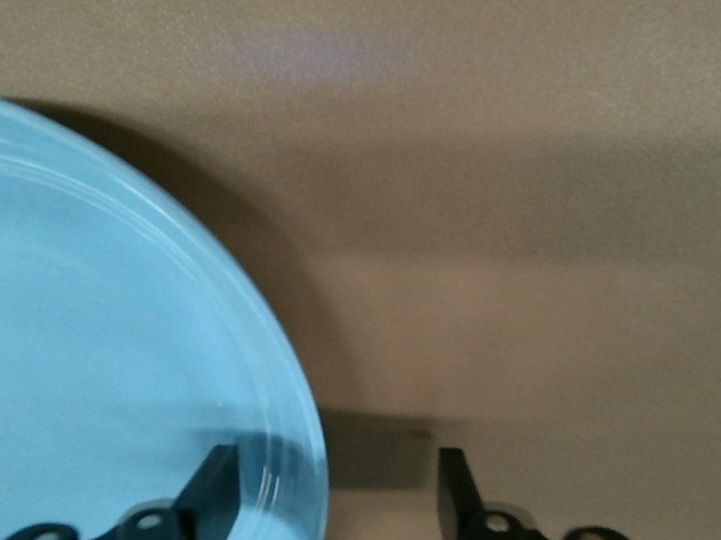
Q1. Q: in the tool frame, how should the end effector translate to align with the light blue plate at (113, 346) (millimetres)? Use a full sentence.
A1. Relative to where the gripper currently aims, the light blue plate at (113, 346) lies 63 mm to the left and 45 mm up.

Q2. Give me the range from the camera to the light blue plate at (113, 346). Answer in millimetres. Use a full sentence.
A2. The light blue plate at (113, 346) sits 144 mm from the camera.

